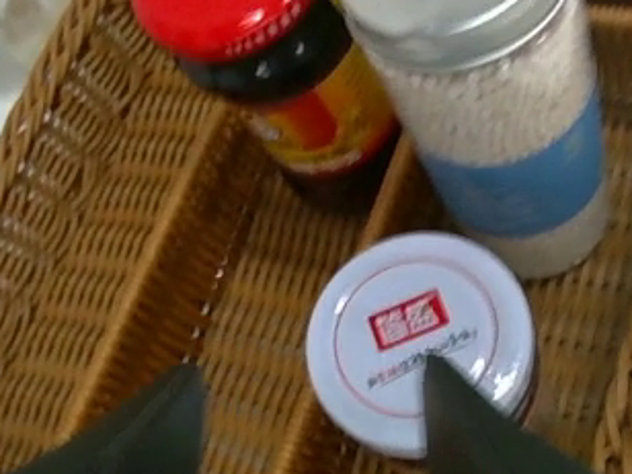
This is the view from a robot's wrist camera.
The camera sees point (516, 150) at a depth of 22.7 cm.
The 3D distance between point (115, 195) and point (169, 146) comes to 3.6 cm.
Of point (115, 195) and point (390, 95), the more distant from the viewpoint is point (115, 195).
The 3D distance between point (302, 228) and point (255, 52) comes to 12.5 cm.
Measured from the camera, point (302, 228) is 35.3 cm away.
